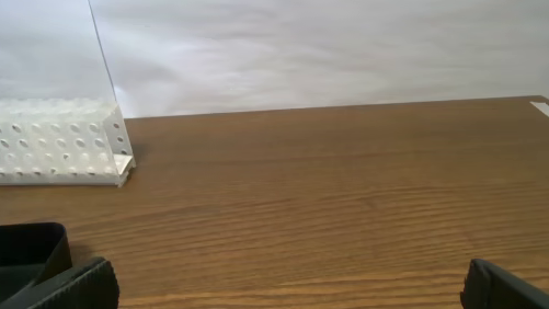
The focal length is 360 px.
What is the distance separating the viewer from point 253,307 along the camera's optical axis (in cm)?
28.6

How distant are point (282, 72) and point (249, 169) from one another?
0.698 feet

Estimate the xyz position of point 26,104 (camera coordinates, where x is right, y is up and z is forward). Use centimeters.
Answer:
(-29.5, 5.9, 44.1)

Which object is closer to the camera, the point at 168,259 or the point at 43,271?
the point at 43,271

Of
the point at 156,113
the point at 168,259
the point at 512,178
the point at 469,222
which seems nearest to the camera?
the point at 168,259

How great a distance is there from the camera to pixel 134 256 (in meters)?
0.341

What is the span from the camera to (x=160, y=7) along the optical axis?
54.4 centimetres

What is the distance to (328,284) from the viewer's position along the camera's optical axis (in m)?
0.302

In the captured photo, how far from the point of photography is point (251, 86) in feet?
2.014

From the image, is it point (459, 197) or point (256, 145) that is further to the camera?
point (256, 145)

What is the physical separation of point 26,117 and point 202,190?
0.702 feet

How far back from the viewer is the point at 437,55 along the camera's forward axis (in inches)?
23.74

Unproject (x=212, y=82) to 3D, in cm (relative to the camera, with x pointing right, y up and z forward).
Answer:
(-10.3, 11.9, 60.6)

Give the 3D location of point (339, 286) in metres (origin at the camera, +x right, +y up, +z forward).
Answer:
(0.055, -0.113, 0.299)

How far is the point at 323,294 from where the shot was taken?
0.961 feet

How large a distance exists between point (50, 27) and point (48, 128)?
0.690 feet

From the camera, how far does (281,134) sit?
1.809 ft

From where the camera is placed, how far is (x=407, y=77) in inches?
24.39

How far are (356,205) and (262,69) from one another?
306mm

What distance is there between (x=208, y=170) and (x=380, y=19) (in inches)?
14.16

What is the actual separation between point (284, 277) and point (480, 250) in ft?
0.621

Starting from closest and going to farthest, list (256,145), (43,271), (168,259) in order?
1. (43,271)
2. (168,259)
3. (256,145)

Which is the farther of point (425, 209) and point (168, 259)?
point (425, 209)
